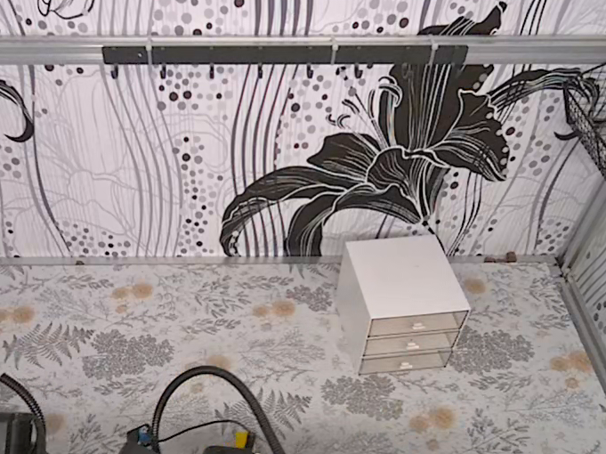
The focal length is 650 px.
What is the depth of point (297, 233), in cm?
123.8
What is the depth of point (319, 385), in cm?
106.3
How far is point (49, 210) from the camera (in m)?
1.184
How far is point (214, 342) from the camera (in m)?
1.122
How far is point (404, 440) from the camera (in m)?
0.998
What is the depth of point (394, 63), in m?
0.985
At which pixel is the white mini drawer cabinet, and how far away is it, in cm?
(403, 306), 97.8 cm
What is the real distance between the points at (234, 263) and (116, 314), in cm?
26.0
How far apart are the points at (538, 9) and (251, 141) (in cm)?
45.6
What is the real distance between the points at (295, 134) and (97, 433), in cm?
57.8
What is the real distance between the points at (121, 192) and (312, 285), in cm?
38.5
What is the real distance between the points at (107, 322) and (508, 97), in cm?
75.6
